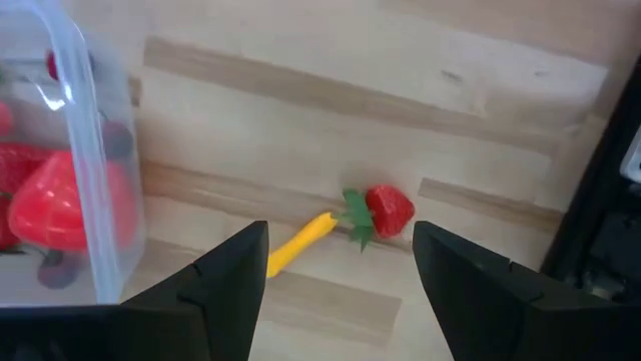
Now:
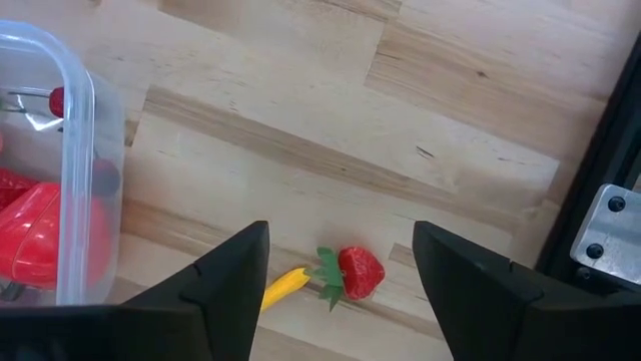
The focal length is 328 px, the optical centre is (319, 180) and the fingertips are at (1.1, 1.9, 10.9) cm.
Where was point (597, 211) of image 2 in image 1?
out of view
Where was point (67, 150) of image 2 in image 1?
[71, 118]
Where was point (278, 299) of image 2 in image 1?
[308, 245]
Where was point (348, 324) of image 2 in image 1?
[380, 264]
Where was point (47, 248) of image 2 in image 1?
[76, 214]
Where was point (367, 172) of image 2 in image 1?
[388, 106]
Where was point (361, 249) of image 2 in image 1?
[389, 187]
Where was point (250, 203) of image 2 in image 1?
[269, 151]
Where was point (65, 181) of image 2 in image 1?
[75, 149]
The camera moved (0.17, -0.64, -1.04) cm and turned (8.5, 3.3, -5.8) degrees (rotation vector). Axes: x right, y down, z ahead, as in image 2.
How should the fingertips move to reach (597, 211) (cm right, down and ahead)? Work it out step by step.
In image 1: out of view, so can't triangulate
Depth by eye ≈ 19.1 cm
Right of the camera ≈ 16.4 cm
Down from the camera ≈ 1.8 cm
Offset = (right, down, depth) - fingertips = (16.4, 1.8, 19.1) - (1.1, 1.9, 10.9) = (15.3, -0.1, 8.2) cm
Between the fingers? no
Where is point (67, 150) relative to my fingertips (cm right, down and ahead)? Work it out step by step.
In image 1: (71, 118)
Lens distortion: small, but there's too little parallax to triangulate reliably
Depth by eye ≈ 14.2 cm
Right of the camera ≈ -11.1 cm
Down from the camera ≈ -1.3 cm
Offset = (right, down, depth) - fingertips = (-11.1, -1.3, 14.2) - (1.1, 1.9, 10.9) = (-12.2, -3.2, 3.3) cm
Between the fingers? no
